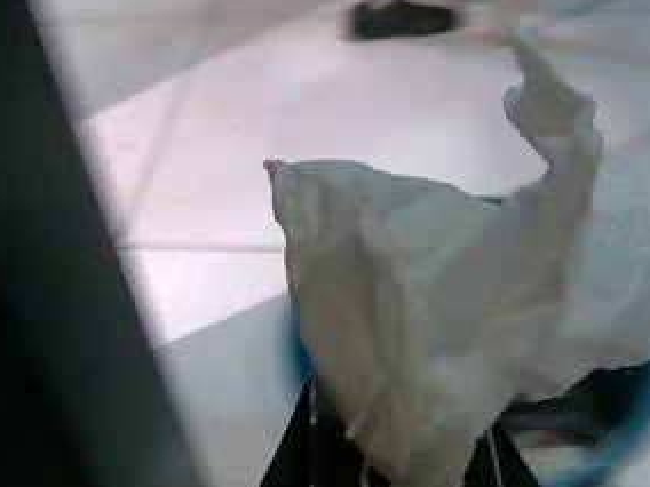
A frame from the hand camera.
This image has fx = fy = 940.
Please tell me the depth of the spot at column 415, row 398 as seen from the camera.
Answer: 7.5 cm
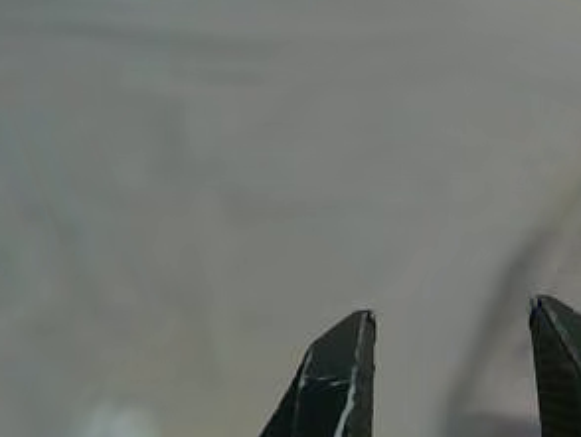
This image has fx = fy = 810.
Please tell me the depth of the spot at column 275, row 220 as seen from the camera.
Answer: 48.6 cm
